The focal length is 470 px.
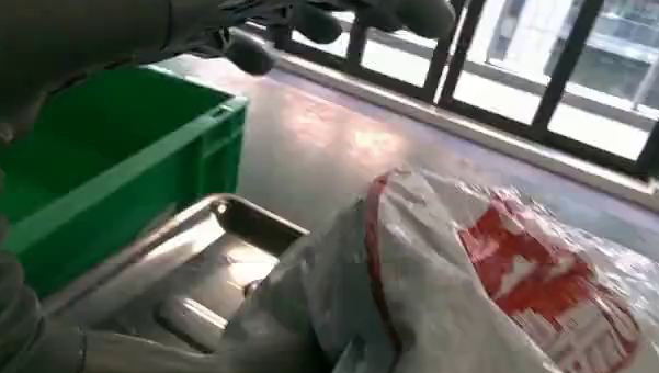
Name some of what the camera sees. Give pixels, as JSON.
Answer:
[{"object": "tray", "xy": [189, 269]}, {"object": "parcel", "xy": [517, 312]}, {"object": "box wall", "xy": [133, 159]}]

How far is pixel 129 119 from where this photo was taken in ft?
1.587

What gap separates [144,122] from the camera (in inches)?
18.98

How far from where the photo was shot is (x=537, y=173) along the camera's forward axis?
2695 millimetres

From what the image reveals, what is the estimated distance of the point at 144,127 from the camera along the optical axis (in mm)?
484
